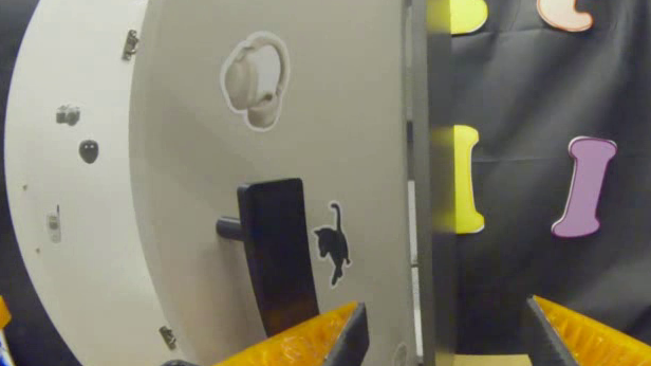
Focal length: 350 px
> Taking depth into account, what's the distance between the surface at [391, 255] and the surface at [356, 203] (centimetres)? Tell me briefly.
About 7.5 centimetres.
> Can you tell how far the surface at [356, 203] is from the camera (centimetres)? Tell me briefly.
The surface at [356, 203] sits about 24.8 centimetres away.
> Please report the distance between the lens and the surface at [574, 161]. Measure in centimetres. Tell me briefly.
64.4 centimetres from the camera.
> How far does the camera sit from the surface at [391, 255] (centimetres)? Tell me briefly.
28.7 centimetres.
